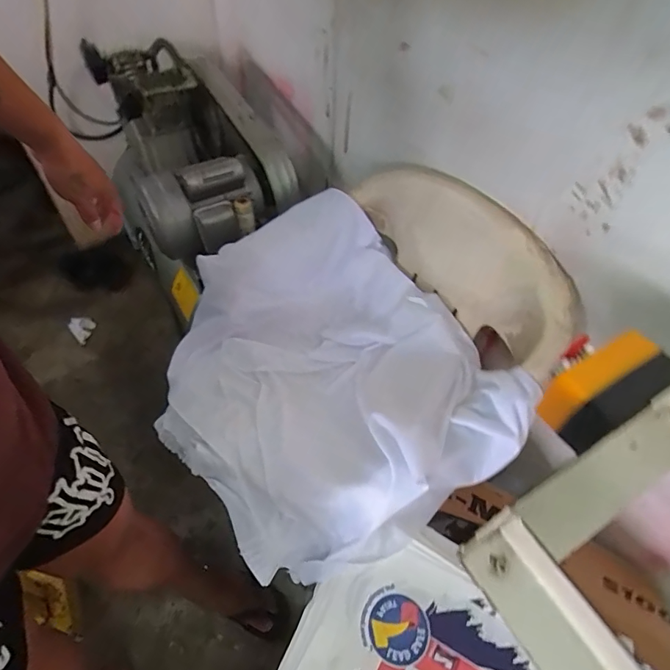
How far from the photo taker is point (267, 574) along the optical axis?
0.651 metres

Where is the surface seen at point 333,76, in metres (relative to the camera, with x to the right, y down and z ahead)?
(-0.004, -0.588, 0.954)

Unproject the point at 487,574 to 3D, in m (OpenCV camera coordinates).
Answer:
(0.131, 0.206, 0.361)

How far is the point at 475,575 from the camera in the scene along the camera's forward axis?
36.3 centimetres

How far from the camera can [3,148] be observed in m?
1.569

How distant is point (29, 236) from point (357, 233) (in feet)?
4.726

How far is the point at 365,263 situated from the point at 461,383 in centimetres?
35.8

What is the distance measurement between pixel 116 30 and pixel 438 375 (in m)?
1.275

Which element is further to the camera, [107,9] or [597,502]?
[107,9]

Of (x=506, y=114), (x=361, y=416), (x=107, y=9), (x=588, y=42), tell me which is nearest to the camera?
(x=588, y=42)

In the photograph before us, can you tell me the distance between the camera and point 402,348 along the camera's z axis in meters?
0.769

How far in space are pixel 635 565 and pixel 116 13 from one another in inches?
67.90

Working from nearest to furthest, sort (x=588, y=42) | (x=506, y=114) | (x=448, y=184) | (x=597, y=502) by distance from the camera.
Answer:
(x=588, y=42) → (x=597, y=502) → (x=506, y=114) → (x=448, y=184)

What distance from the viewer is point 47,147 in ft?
1.545

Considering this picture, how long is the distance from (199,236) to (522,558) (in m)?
0.841

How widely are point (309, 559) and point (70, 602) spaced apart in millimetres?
662

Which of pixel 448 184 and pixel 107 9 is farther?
pixel 107 9

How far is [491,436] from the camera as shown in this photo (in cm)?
58.2

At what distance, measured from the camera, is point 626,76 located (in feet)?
1.096

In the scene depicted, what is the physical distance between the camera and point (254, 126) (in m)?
0.975

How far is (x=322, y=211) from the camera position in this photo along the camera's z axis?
0.901 meters

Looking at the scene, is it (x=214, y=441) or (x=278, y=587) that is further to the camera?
(x=278, y=587)

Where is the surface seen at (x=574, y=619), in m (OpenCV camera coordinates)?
(0.185, 0.220, 0.324)
